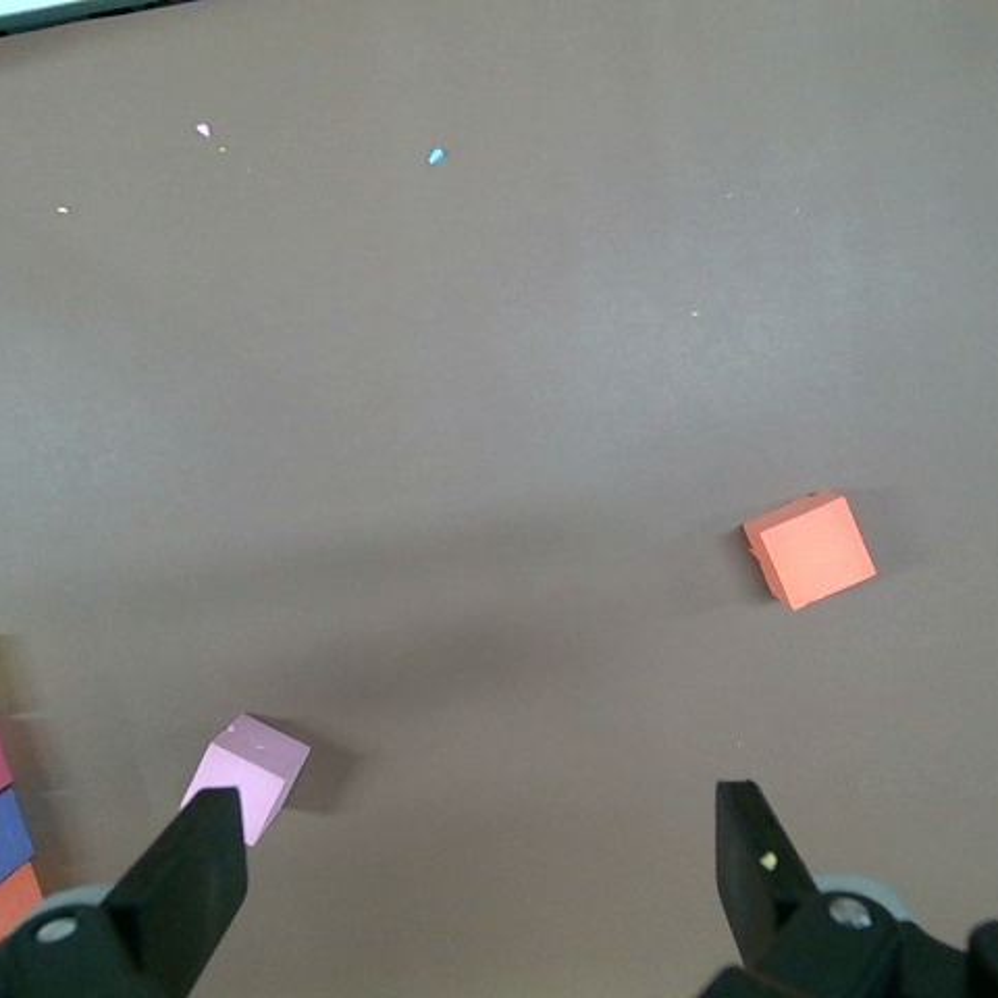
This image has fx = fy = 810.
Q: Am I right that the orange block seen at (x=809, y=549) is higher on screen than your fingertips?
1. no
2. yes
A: 2
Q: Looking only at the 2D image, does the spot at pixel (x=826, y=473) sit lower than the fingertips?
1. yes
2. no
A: 2
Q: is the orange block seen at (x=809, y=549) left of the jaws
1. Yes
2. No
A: 2
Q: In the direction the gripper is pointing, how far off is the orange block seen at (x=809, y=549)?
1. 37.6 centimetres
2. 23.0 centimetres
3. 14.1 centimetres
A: 1
